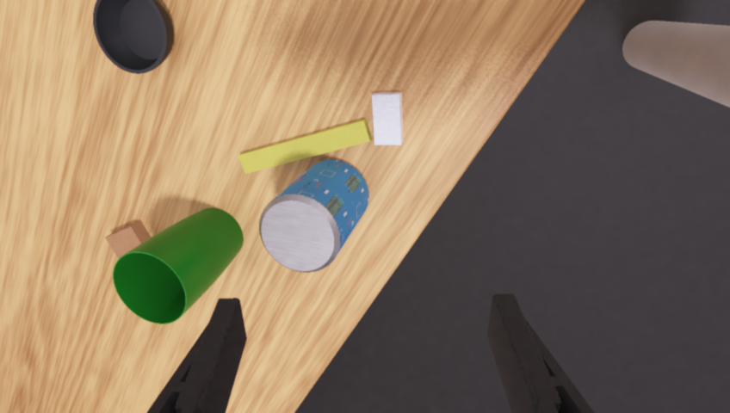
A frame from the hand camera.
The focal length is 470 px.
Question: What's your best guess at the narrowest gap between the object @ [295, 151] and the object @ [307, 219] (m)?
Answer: 0.008 m.

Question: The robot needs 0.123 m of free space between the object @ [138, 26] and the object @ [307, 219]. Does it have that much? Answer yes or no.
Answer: Yes.

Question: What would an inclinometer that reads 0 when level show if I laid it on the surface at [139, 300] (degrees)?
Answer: 90 deg.

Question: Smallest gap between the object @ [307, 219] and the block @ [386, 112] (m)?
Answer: 0.036 m.

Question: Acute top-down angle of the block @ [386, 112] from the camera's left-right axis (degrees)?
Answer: 86 deg.

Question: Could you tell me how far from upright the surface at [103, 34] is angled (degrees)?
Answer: 14 deg.

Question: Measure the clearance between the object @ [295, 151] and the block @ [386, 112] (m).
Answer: 0.005 m.

